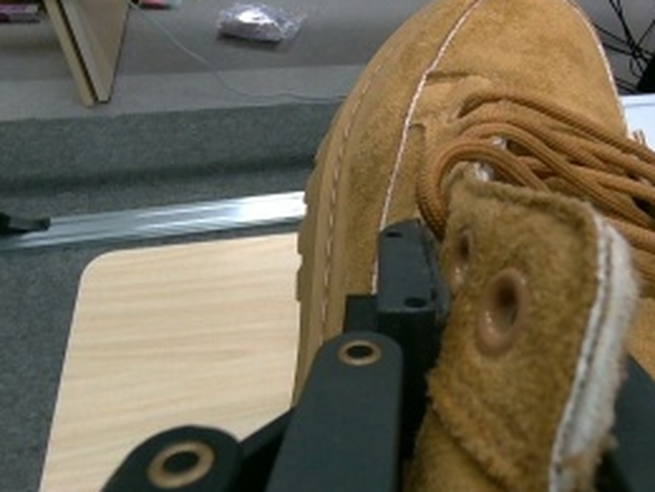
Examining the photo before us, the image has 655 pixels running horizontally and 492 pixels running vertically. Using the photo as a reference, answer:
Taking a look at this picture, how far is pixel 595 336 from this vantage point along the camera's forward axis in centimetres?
5.5

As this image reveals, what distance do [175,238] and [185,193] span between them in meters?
0.150

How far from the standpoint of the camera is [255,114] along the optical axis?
5.301ft

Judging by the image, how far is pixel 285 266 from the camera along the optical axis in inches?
18.66

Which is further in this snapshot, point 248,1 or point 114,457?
point 248,1

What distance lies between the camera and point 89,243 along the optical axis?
4.305 feet

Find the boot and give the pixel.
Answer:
[492, 213]

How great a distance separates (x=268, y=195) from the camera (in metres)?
1.397

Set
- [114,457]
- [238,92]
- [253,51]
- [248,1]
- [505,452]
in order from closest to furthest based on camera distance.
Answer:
[505,452]
[114,457]
[238,92]
[253,51]
[248,1]

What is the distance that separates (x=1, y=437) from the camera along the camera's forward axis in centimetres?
104.1

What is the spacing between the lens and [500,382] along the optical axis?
0.210 feet

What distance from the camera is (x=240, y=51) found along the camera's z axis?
1826mm

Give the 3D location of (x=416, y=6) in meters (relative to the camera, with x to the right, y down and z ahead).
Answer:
(0.346, -0.928, 2.056)

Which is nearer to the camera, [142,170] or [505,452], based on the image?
[505,452]

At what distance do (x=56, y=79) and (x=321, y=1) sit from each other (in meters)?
0.949

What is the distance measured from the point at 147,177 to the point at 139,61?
0.539m

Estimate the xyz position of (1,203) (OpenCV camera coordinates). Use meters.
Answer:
(-0.773, -0.105, 1.402)

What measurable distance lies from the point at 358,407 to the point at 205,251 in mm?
436
